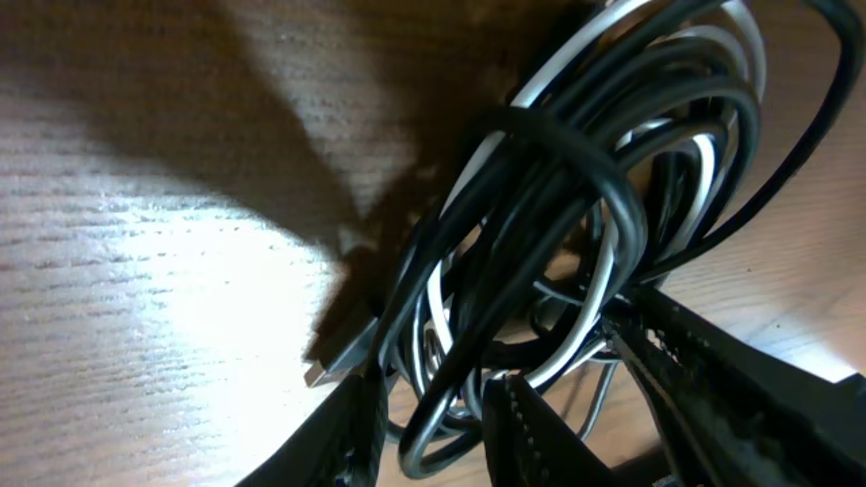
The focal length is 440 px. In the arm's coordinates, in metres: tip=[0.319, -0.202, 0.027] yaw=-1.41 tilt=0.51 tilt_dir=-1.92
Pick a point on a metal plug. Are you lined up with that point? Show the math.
Metal plug: at (338, 355)
Spot straight below the gripper: (426, 389)
Offset right in the picture ≈ -0.013 m
Offset up in the picture ≈ -0.019 m (measured in the arm's xy plane; from this camera angle, the point appears above the landing spot)
Picture right, in the arm's axes = (cos(yaw), sin(yaw)) = (cos(-1.41), sin(-1.41)) = (0.160, -0.987)
Picture up, in the arm's axes = (-sin(yaw), cos(yaw)) = (0.987, 0.160)
Move = offset right × picture right + offset up × picture up = -0.013 × (0.160, -0.987) + (-0.019) × (0.987, 0.160) = (-0.021, 0.010) m
Goal = tip + move = (0.319, -0.202) + (-0.021, 0.010) = (0.298, -0.192) m
Distance to move = √((-0.021)² + 0.010²) = 0.023 m
Lined up (within 0.02 m)? 0.023 ≥ 0.02, so no
